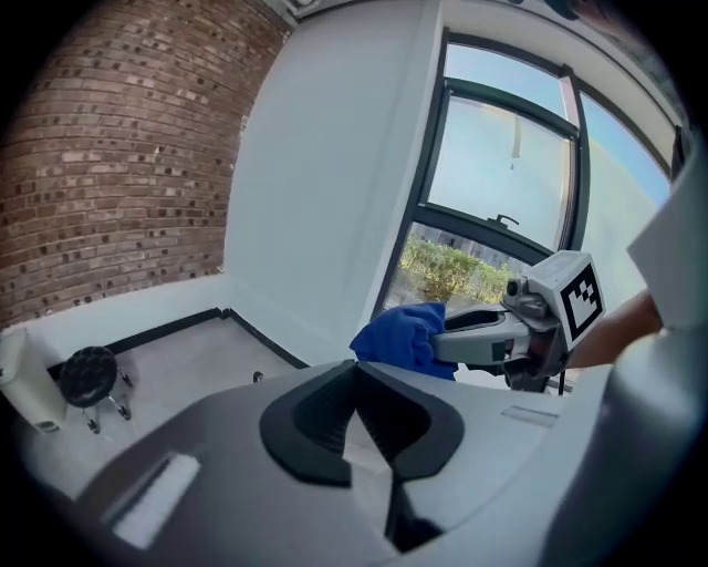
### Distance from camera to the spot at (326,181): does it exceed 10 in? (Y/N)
Y

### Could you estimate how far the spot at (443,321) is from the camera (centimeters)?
I'd estimate 15.2 cm.

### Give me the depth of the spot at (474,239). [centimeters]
Looks like 70.5 cm.

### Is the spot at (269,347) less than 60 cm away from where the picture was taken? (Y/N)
N

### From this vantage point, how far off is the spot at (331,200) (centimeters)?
I'd say 67.1 cm.

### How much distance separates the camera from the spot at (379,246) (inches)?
Roughly 24.3 in from the viewpoint.

